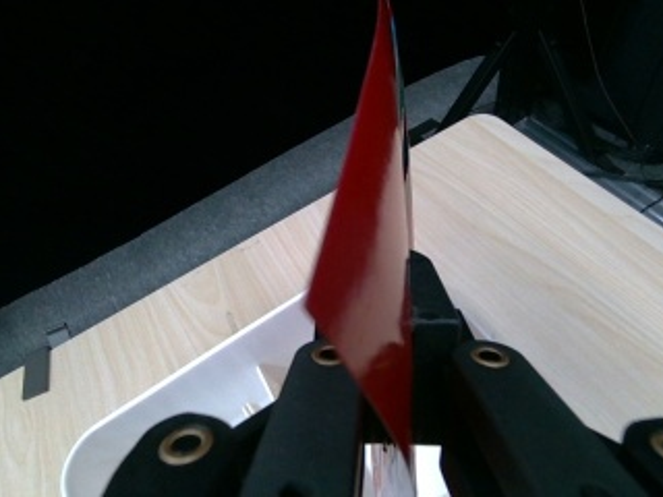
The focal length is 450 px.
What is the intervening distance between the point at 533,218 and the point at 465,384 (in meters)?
0.375

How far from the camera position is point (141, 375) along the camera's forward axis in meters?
0.379

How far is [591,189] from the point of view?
410 millimetres

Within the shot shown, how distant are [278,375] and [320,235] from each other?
160mm

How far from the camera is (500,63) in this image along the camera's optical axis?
118.8 cm

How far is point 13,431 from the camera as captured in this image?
0.368 metres

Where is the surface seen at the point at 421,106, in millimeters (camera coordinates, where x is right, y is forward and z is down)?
(295, 1469, -465)

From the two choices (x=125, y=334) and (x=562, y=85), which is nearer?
(x=125, y=334)

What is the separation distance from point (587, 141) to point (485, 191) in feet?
3.258

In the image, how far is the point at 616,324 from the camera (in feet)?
1.097

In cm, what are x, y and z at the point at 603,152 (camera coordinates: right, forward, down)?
(77.3, 126.1, -27.4)

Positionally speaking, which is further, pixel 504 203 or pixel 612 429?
pixel 504 203

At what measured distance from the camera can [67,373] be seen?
1.286 feet

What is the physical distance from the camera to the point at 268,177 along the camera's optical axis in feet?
4.531

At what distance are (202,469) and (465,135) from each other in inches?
18.82

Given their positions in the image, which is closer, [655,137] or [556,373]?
[556,373]

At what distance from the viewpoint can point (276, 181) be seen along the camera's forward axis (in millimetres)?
1368
